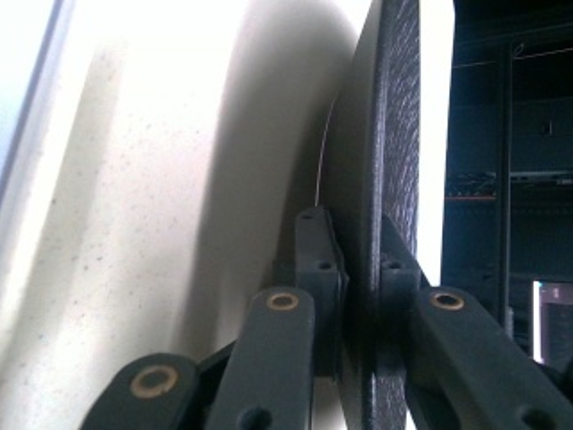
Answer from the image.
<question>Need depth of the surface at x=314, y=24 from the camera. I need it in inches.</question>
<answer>Depth: 6.1 inches.</answer>
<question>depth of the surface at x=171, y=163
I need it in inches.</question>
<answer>Approximately 3.7 inches.</answer>
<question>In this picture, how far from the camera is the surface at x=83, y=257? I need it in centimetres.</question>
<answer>I'd estimate 7.6 centimetres.</answer>
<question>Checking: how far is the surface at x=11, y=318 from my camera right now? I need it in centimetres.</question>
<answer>That's 6.5 centimetres.</answer>
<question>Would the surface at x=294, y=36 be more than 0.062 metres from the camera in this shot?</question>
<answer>yes</answer>
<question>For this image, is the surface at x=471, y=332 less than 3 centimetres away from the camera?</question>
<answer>no</answer>
